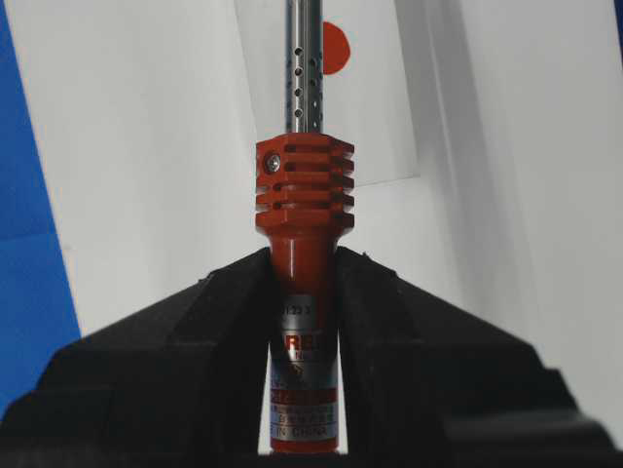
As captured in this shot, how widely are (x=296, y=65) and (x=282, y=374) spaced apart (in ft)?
0.242

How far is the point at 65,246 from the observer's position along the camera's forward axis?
0.242 meters

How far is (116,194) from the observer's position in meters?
0.240

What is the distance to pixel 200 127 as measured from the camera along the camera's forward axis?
9.34 inches

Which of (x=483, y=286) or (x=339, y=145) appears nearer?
(x=339, y=145)

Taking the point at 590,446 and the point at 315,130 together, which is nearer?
the point at 590,446

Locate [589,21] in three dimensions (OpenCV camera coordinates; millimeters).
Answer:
(104, -82, 234)

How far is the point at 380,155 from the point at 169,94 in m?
0.082

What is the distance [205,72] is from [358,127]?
0.062 meters

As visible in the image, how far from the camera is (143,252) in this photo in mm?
242

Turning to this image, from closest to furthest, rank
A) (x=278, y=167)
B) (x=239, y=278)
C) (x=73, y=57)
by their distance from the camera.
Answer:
(x=239, y=278)
(x=278, y=167)
(x=73, y=57)

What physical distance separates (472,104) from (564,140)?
0.037 meters

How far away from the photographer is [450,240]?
242mm

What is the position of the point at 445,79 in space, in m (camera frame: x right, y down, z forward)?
(0.051, -0.061, 0.235)

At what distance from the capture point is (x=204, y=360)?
0.078m

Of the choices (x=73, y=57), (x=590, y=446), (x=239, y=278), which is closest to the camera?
(x=590, y=446)

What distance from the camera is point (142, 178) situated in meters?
0.239

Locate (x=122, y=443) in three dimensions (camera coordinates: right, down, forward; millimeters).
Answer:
(-19, 21, 66)

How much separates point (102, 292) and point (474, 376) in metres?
0.196

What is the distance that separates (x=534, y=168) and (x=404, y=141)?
0.055 metres

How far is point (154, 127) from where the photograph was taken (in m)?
0.237

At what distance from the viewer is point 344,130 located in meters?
0.221

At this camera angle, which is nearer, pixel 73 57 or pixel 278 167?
pixel 278 167
